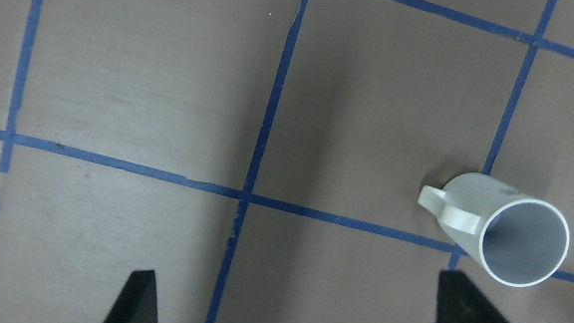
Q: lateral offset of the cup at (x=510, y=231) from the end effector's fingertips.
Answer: Right 24.4 centimeters
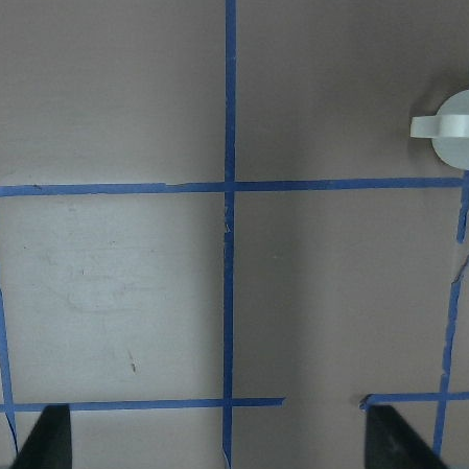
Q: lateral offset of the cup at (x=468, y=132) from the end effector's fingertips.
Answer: Right 22.3 centimeters
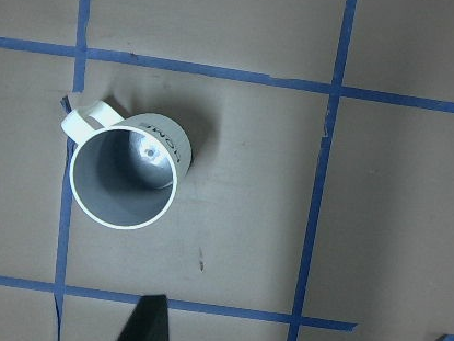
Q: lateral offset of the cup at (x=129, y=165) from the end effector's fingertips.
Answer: Left 16.0 centimeters
